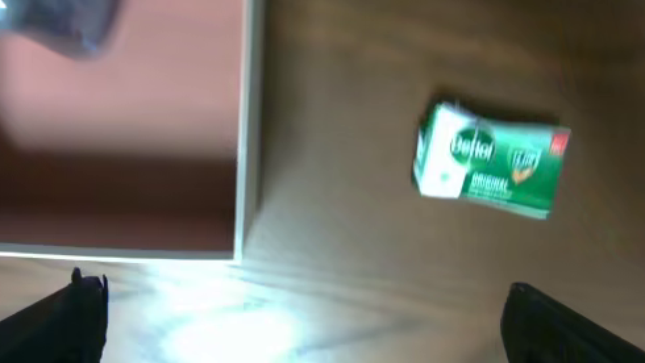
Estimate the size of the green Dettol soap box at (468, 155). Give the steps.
Actual size ≈ 8.8 cm
Edge pixels: (418, 145), (558, 175)
Size in pixels = sqrt((558 - 418)^2 + (175 - 145)^2) = 143 px
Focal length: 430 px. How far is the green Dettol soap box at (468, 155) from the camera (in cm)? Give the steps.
Depth = focal length * actual size / size in pixels = 430 * 8.8 / 143 = 26.5 cm
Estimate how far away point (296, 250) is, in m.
0.295
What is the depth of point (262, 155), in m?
0.288
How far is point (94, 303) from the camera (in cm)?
9.2
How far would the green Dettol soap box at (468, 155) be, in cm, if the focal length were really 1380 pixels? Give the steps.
Depth = focal length * actual size / size in pixels = 1380 * 8.8 / 143 = 84.9 cm
